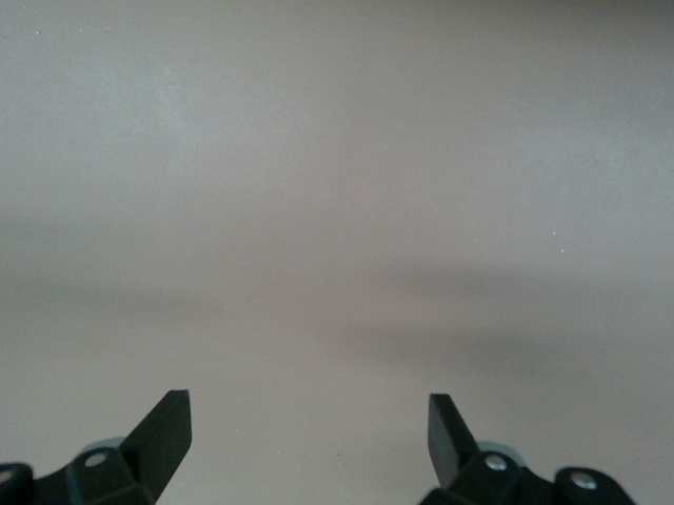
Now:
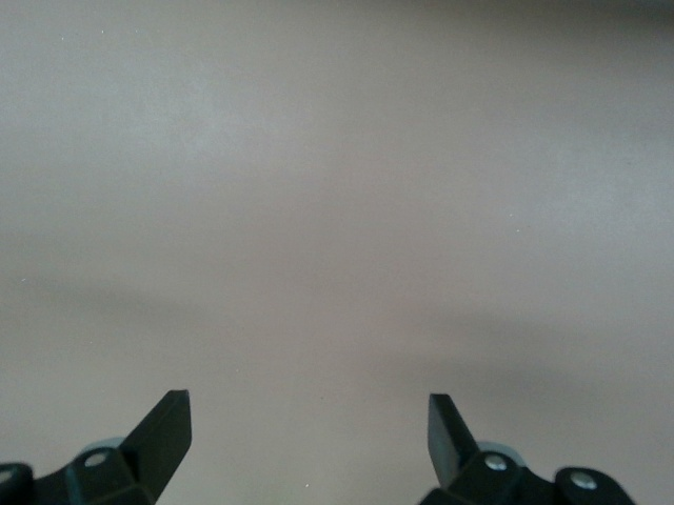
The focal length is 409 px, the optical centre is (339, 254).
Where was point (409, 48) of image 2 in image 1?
[424, 36]
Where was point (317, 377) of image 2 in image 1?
[332, 433]
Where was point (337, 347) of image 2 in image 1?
[354, 399]
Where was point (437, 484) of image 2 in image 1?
on the gripper
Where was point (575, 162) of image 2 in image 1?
[631, 166]
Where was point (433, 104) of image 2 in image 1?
[456, 104]
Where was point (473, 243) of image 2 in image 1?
[510, 270]
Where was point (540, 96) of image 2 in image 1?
[588, 87]
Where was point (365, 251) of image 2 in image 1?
[382, 287]
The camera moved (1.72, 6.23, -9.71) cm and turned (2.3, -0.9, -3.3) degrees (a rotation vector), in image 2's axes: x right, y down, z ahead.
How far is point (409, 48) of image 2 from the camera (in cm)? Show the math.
Same point in image 1: (424, 36)
Lens distortion: small
Corrected for the turn = (424, 36) rotated by (-2.3, 0.9, 3.3) degrees = (441, 61)
Disparity in x = 441 − 409 = 32 px
Pixels from centre = 441 − 339 = 102 px
Depth = (focal length × move right − pixels from centre × move ahead) / disparity = (409 × 1.72 − 102 × (-9.71)) / 32 = (703.48 − (-990.42)) / 32 = 1693.9 / 32 = 52.9 cm
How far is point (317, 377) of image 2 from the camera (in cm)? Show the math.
Same point in image 1: (332, 433)
Lens distortion: small
Corrected for the turn = (332, 433) rotated by (-2.3, 0.9, 3.3) degrees = (327, 452)
Disparity in y = 452 − 377 = 75 px
Pixels from centre = 452 − 254 = 198 px
Depth = (focal length × move down − pixels from centre × move ahead) / disparity = (409 × 6.23 − 198 × (-9.71)) / 75 = (2548.07 − (-1922.58)) / 75 = 4470.65 / 75 = 59.6 cm
